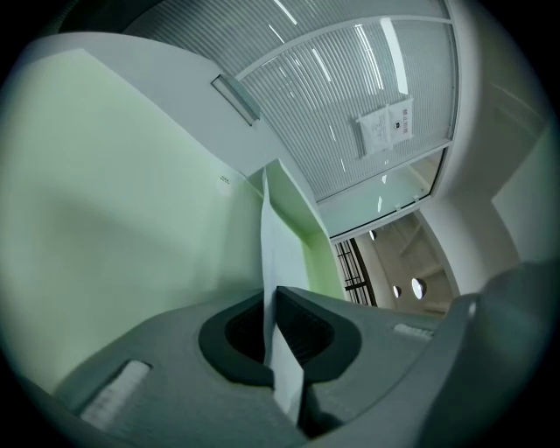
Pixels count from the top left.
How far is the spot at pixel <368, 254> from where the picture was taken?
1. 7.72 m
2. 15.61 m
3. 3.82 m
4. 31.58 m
3.
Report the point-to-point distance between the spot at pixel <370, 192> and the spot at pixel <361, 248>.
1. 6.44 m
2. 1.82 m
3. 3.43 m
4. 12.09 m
3.
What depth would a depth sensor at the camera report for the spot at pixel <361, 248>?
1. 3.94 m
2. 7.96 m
1.
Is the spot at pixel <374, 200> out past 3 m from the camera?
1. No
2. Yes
1.
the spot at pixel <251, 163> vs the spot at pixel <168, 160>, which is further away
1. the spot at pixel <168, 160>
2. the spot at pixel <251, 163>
2.
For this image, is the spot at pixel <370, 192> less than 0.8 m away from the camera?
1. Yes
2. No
2.
